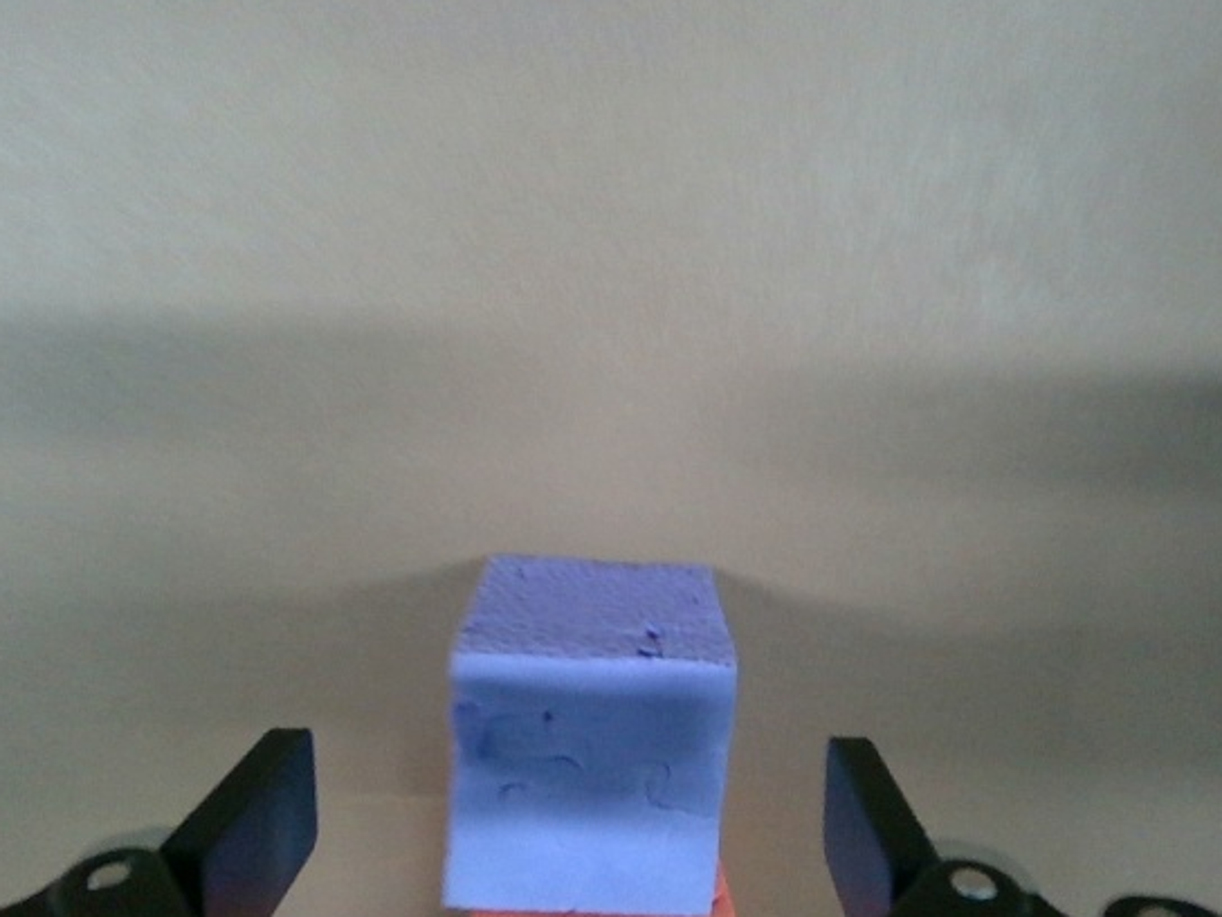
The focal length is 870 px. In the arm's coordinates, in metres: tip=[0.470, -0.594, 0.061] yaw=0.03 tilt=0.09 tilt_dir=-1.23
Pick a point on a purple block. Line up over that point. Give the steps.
Purple block: at (589, 740)
Going straight down, the gripper lands at: (573, 767)
Gap right in the image ~ 0.003 m
Gap up in the image ~ 0.006 m
Image right, in the arm's axes = (cos(yaw), sin(yaw)) = (cos(0.03), sin(0.03)) = (1.000, 0.030)
Image up, in the arm's axes = (-sin(yaw), cos(yaw)) = (-0.030, 1.000)
Move = gap right * image right + gap up * image up = 0.003 * (1.000, 0.030) + 0.006 * (-0.030, 1.000) = (0.003, 0.006) m
New position = tip + move = (0.470, -0.594) + (0.003, 0.006) = (0.473, -0.588) m
Distance to move = sqrt(0.003**2 + 0.006**2) = 0.007 m
Already lined up (within 0.02 m)? 0.007 < 0.02, so yes
